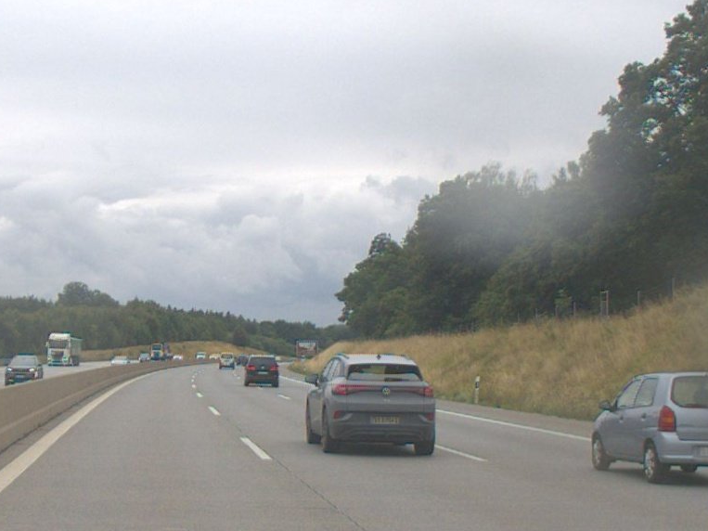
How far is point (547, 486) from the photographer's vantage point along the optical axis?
18950mm

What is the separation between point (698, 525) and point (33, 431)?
16.5 meters

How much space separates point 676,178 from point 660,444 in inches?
2407

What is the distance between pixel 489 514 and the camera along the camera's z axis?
1542 centimetres

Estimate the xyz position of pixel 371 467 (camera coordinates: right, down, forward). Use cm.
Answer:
(25, 279, 2176)

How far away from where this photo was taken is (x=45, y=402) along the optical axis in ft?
111

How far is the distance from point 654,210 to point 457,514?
6811 cm

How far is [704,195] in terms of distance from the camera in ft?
258

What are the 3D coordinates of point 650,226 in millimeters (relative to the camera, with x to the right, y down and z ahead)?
(15583, -1893, 82515)

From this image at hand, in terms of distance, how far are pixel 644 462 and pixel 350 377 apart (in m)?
4.56

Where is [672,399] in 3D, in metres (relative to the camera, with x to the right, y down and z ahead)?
(4.17, 1.71, 20.44)

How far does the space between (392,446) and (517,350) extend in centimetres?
5794

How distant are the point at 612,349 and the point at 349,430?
4088cm

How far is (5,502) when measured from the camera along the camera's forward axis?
49.5ft

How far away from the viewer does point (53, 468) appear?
65.0 feet

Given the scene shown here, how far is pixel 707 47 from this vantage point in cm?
8363

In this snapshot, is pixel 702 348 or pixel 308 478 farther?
pixel 702 348

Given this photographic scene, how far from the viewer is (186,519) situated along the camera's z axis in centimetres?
1413

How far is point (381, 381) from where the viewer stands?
23065 millimetres
